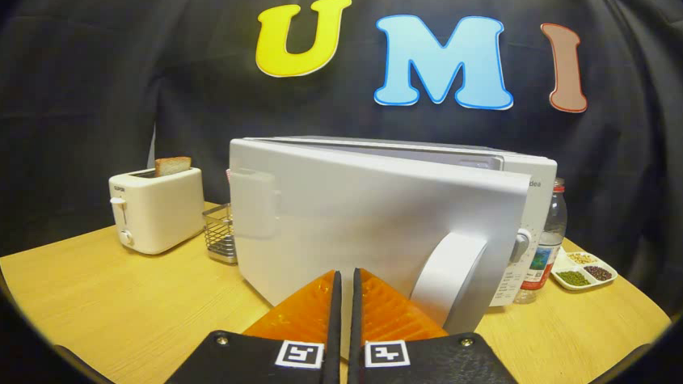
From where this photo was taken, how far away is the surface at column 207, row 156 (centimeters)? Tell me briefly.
Approximately 76.9 cm.
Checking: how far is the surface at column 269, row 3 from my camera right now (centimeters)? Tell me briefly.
I'd estimate 63.1 cm.
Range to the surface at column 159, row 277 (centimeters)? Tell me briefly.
The camera is 34.6 cm from the surface at column 159, row 277.
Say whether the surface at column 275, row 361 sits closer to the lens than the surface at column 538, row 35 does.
yes
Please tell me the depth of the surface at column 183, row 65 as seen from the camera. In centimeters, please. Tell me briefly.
Maybe 72.0 cm.
